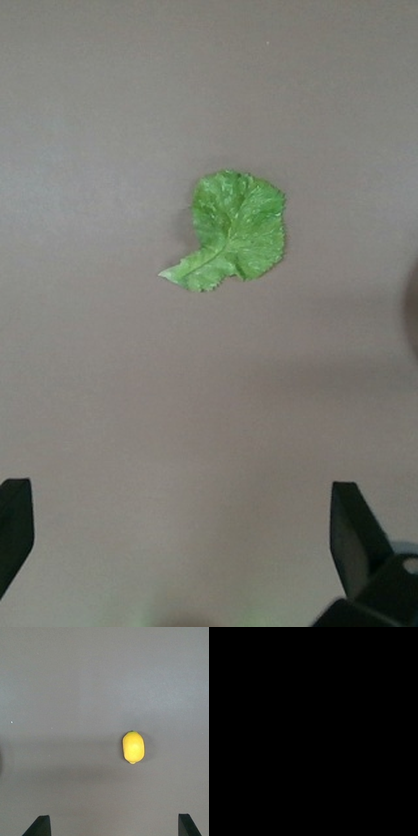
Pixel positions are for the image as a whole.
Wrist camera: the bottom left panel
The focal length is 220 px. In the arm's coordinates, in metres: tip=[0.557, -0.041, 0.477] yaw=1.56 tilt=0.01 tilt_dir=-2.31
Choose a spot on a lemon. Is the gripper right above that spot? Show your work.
Lemon: pixel (133, 746)
Going straight down, the gripper lands at: (125, 744)
Gap right in the picture ≈ 0.022 m
Gap up in the picture ≈ -0.003 m
Picture right, in the arm's axes = (cos(yaw), sin(yaw)) = (cos(1.56), sin(1.56)) = (0.011, 1.000)
Picture up, in the arm's axes = (-sin(yaw), cos(yaw)) = (-1.000, 0.011)
Move = gap right × picture right + gap up × picture up = 0.022 × (0.011, 1.000) + (-0.003) × (-1.000, 0.011) = (0.003, 0.022) m
New position = tip + move = (0.557, -0.041) + (0.003, 0.022) = (0.560, -0.019) m
Length of the move = √(0.003² + 0.022²) = 0.022 m
Lined up (within 0.02 m)? 0.022 ≥ 0.02, so no
